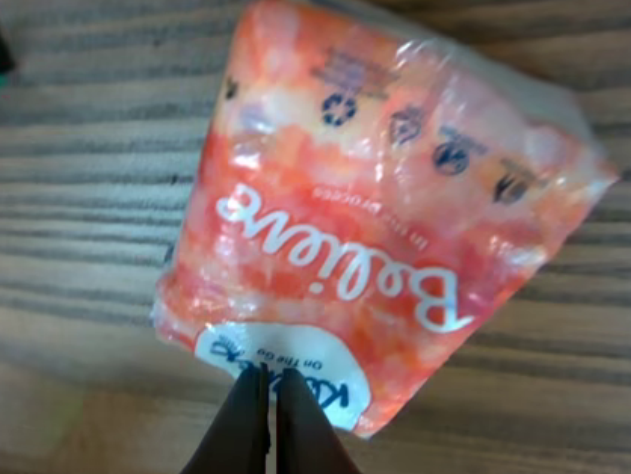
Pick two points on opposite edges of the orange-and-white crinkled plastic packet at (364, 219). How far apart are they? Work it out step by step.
Real span ≈ 5.0 cm
Edges: (204, 149), (517, 287)
Apparent span = √((517 − 204)² + (287 − 149)²) = 342 px
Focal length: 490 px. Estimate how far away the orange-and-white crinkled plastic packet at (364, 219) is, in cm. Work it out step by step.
Distance from the camera = focal length × real span ÷ apparent span = 490 × 5.0 ÷ 342 = 7.2 cm
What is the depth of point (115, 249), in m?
0.127
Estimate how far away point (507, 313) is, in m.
0.105
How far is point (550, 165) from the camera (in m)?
0.061
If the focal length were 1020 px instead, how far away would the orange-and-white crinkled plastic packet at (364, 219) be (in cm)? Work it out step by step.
Distance from the camera = focal length × real span ÷ apparent span = 1020 × 5.0 ÷ 342 = 14.9 cm
